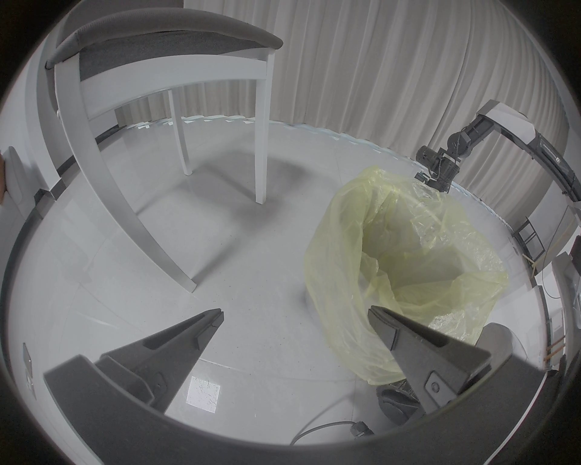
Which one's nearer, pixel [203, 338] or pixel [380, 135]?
Pixel [203, 338] is the nearer one.
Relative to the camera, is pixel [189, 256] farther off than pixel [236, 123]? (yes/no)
No
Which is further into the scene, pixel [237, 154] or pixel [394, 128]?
Pixel [394, 128] is more distant.
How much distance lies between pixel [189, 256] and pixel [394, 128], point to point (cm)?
Close to 163.2 cm.
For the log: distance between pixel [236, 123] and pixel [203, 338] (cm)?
I get 144.5 cm.
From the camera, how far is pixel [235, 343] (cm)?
Estimated at 26.4 cm.
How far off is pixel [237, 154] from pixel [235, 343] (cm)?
Close to 78.2 cm.
